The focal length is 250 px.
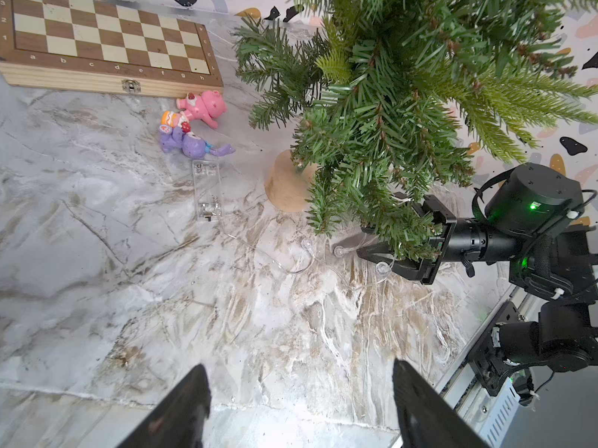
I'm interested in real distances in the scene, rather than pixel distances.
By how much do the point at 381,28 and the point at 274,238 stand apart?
0.250 meters

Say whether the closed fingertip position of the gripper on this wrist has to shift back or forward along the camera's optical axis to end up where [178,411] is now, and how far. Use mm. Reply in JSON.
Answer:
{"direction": "back", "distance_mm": 22}

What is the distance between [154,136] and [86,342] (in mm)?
239

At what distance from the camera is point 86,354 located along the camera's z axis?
0.232 meters

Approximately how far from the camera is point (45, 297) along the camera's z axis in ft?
0.777

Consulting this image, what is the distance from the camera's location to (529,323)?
0.412 meters

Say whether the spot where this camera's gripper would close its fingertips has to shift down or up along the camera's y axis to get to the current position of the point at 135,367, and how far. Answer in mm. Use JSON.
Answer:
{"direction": "down", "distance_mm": 77}

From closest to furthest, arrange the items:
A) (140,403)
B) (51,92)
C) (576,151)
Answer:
1. (140,403)
2. (51,92)
3. (576,151)

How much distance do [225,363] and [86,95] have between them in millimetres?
355

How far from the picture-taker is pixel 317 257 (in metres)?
0.375

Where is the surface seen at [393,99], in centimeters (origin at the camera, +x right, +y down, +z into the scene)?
(7.0, -8.6, 18.8)

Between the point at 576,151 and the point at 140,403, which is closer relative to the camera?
the point at 140,403

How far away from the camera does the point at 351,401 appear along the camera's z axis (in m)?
0.313

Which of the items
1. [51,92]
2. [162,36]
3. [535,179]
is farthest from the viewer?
[162,36]

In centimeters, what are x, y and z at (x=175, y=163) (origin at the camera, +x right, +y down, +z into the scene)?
(-16.5, -7.5, 34.2)

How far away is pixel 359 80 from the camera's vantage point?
19.1 cm

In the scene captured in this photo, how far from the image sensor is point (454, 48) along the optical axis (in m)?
0.140

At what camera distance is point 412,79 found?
179mm

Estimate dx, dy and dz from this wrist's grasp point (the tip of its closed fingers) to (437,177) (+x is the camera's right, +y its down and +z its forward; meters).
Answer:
(0.101, -0.086, 0.093)

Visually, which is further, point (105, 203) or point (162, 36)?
point (162, 36)

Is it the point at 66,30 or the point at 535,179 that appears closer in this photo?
the point at 535,179

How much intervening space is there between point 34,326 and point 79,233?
0.288 feet

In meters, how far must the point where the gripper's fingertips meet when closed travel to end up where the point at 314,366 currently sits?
0.247

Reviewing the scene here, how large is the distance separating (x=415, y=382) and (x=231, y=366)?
0.248 metres

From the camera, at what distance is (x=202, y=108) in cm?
36.8

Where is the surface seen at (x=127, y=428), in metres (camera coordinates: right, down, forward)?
(-0.155, 0.173, 0.223)

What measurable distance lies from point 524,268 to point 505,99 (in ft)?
0.676
